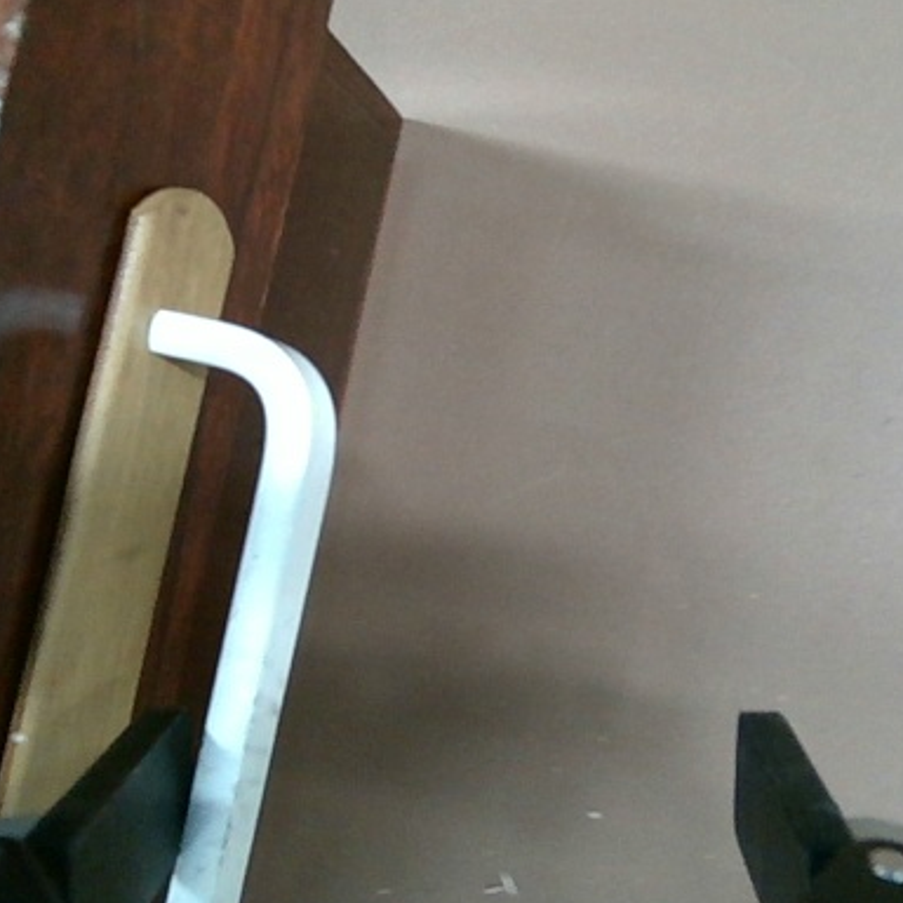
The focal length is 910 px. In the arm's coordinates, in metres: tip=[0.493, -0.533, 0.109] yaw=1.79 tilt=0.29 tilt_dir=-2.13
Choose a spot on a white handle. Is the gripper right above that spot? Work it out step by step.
White handle: at (290, 499)
Going straight down, the gripper lands at: (576, 657)
Gap right in the picture: about -0.017 m
Gap up in the picture: about 0.047 m
Picture right, in the arm's axes = (cos(yaw), sin(yaw)) = (cos(1.79), sin(1.79)) = (-0.217, 0.976)
Picture up, in the arm's axes = (-sin(yaw), cos(yaw)) = (-0.976, -0.217)
Move = gap right * picture right + gap up * picture up = -0.017 * (-0.217, 0.976) + 0.047 * (-0.976, -0.217) = (-0.042, -0.027) m
New position = tip + move = (0.493, -0.533) + (-0.042, -0.027) = (0.451, -0.560) m
Length of the move = sqrt((-0.042)^2 + (-0.027)^2) = 0.050 m
Lined up (within 0.02 m)? 0.050 >= 0.02, so no
